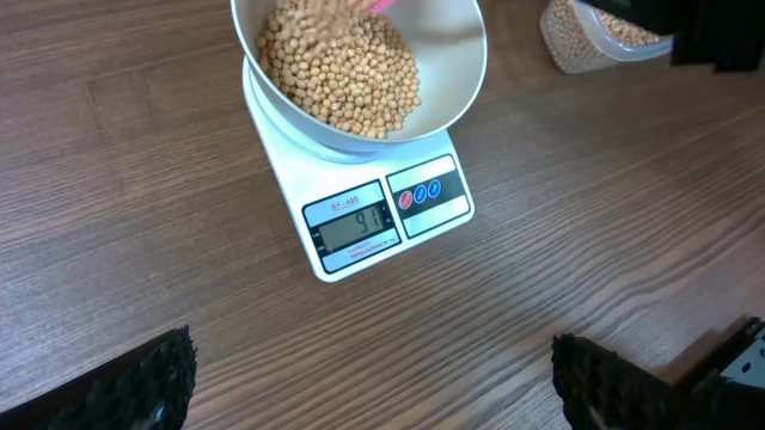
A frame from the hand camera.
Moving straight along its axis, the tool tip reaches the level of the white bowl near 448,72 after 243 millimeters.
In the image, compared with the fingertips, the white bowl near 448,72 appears higher.
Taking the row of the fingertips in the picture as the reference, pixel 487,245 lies above it.
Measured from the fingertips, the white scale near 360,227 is 211 millimeters away.
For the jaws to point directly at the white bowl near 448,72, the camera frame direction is up.
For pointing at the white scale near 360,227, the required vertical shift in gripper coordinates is down.
